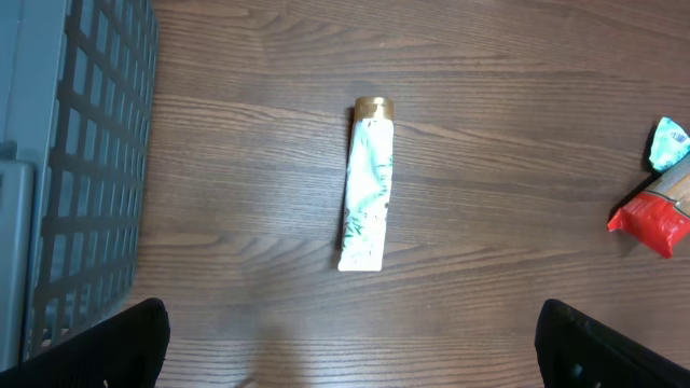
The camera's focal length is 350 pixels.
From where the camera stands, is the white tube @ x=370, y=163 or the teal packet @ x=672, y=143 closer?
the white tube
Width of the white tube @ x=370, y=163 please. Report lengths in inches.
2.3 in
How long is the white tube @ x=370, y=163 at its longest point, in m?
0.208 m
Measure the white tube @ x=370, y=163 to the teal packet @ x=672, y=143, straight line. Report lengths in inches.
19.8 in
